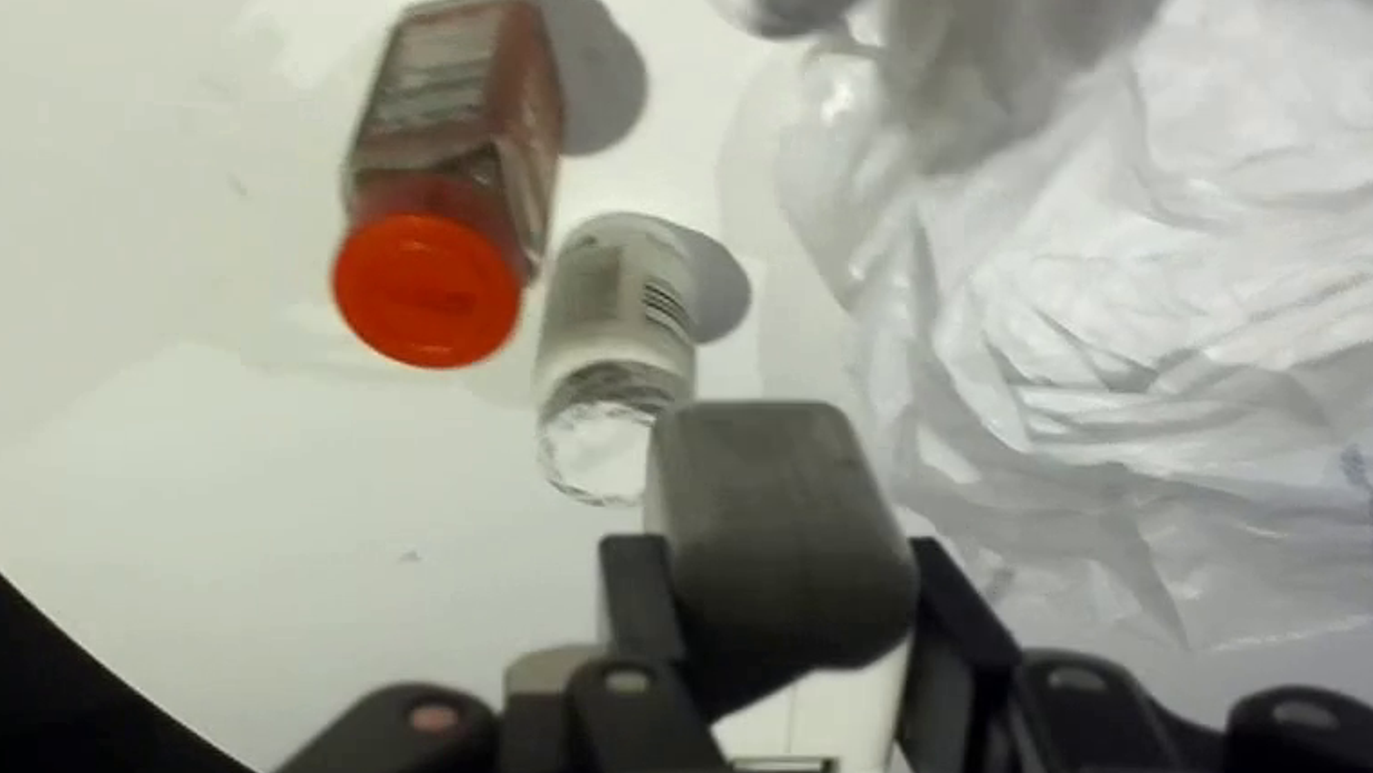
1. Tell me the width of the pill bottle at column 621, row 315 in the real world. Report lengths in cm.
About 4.3 centimeters across.
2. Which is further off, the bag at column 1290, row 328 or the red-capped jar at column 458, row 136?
The bag, I'd say.
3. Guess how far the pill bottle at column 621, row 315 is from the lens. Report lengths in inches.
14.4 inches, roughly.
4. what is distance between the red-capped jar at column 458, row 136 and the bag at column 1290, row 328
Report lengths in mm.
approx 263 millimeters
